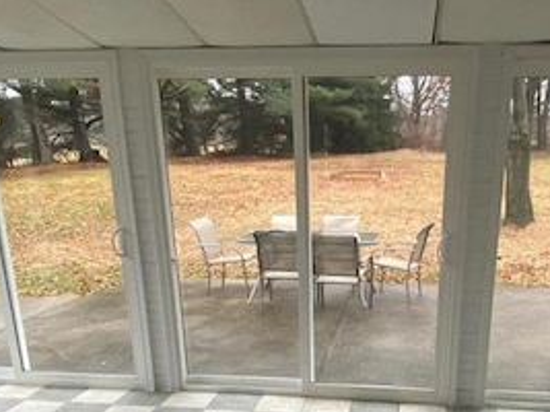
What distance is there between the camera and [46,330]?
434cm

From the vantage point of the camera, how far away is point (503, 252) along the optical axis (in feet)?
9.76

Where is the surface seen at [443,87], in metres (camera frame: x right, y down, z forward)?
(1.00, -0.65, 3.02)

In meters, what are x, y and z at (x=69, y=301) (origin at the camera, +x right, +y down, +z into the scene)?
(-1.61, 0.83, 4.33)

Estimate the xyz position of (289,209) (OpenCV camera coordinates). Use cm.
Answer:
(12, 6, 341)

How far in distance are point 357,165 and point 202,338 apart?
200 cm

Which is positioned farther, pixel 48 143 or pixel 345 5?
pixel 48 143

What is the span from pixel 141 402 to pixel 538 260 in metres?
2.84

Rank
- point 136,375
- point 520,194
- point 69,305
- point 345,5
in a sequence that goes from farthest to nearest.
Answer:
point 69,305 → point 136,375 → point 520,194 → point 345,5

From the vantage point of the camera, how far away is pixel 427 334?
3.98m

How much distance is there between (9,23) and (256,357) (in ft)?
8.22

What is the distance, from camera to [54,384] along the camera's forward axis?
374 cm

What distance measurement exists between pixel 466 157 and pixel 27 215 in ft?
9.63

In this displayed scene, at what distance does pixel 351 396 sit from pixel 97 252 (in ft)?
6.53

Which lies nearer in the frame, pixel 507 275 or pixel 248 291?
pixel 507 275

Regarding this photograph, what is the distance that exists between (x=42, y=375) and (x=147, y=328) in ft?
3.04

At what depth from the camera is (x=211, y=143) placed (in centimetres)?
349

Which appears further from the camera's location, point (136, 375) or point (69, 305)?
point (69, 305)

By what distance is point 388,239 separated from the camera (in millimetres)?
3863

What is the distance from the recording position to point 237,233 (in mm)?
4016

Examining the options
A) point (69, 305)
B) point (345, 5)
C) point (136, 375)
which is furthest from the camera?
point (69, 305)

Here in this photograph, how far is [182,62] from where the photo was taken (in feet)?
10.9

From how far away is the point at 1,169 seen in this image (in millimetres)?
3775
